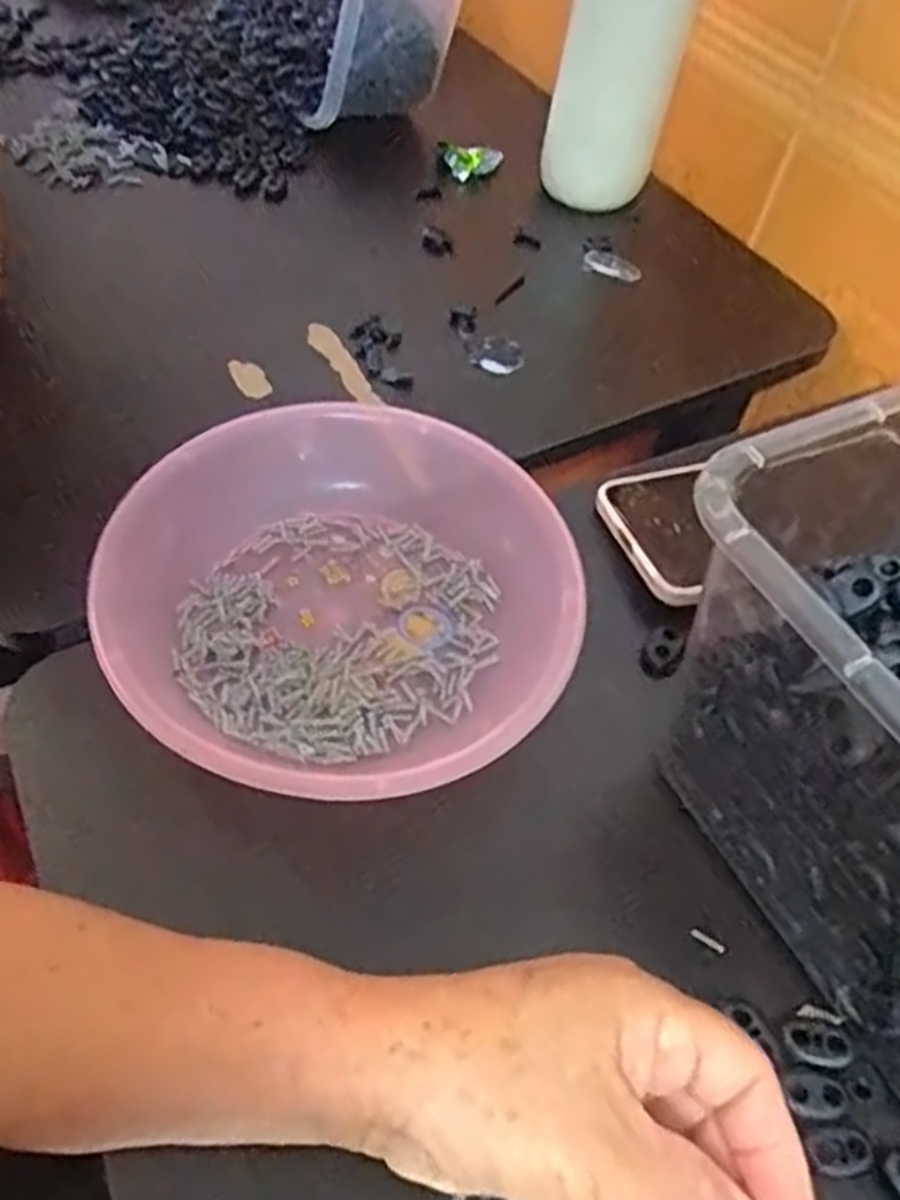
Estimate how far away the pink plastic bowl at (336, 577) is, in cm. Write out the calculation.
Opposite edges: (87, 602), (585, 602)
Real span ≈ 20.7 cm
Span in the image = 585 − 87 = 498 px
Focal length ≈ 920 px
Depth = focal length × real span ÷ span in the image = 920 × 20.7 ÷ 498 = 38.2 cm
